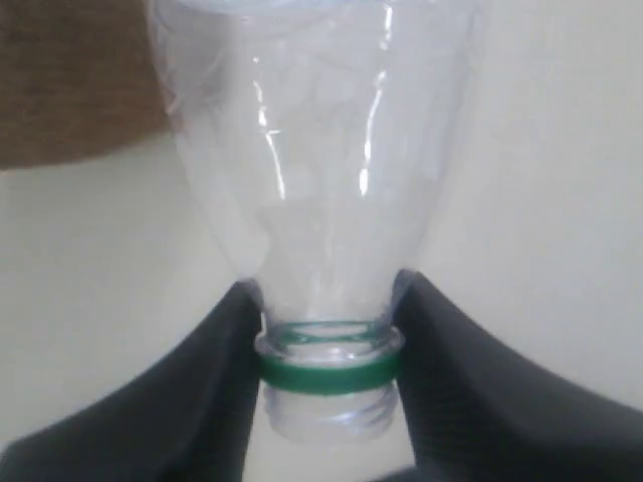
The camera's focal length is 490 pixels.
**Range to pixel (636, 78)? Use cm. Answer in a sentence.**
Seen from the camera, pixel (636, 78) lies at a depth of 28.3 cm.

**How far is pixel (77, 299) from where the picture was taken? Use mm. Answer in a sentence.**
In camera coordinates, pixel (77, 299) has a depth of 443 mm.

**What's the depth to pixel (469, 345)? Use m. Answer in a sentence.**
From the lens, pixel (469, 345) is about 0.087 m away.

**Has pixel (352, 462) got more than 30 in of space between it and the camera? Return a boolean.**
False

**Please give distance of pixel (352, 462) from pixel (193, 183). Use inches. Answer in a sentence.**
The Euclidean distance from pixel (352, 462) to pixel (193, 183) measures 9.4 in.

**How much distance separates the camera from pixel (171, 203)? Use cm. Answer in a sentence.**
Relative to the camera, pixel (171, 203) sits at a depth of 40.7 cm.

